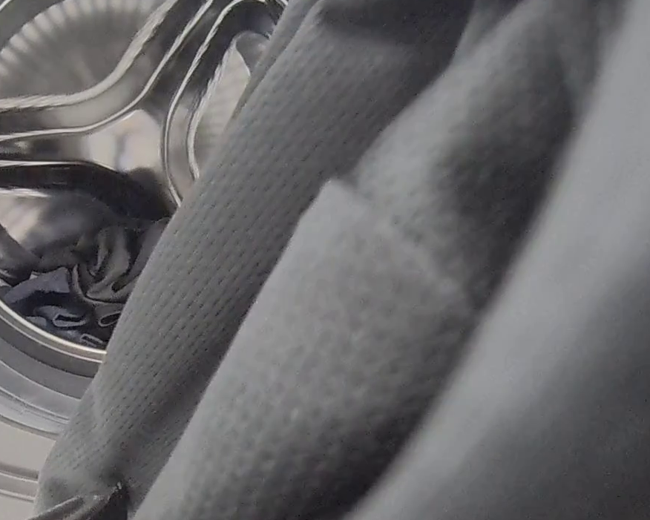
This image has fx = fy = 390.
<question>Estimate the distance that separates point column 54, row 424 and point column 139, row 58. Measure in m. Leave out the unit.</question>
<answer>0.381</answer>
<question>Can you tell how far point column 26, row 124 is from the camera? Measure in m. Leave out the unit.</question>
<answer>0.337</answer>
<question>What is the depth value of point column 54, row 424? Measure in m. Leave out the unit.</question>
<answer>0.194</answer>
<question>How far is point column 16, row 369 from me, looking through this camera? Measure in m. Leave out the unit.</question>
<answer>0.178</answer>
<question>I'm wondering how far point column 15, row 162 is from point column 104, row 165. Measure in m. Leave out the unit.</question>
<answer>0.103</answer>
<question>i need the depth for point column 80, row 29
Measure in m. Leave out the unit.</question>
<answer>0.341</answer>
<question>Work out how far point column 15, row 162 is from the camera's viewpoint. Measure in m. Leave out the unit.</question>
<answer>0.347</answer>
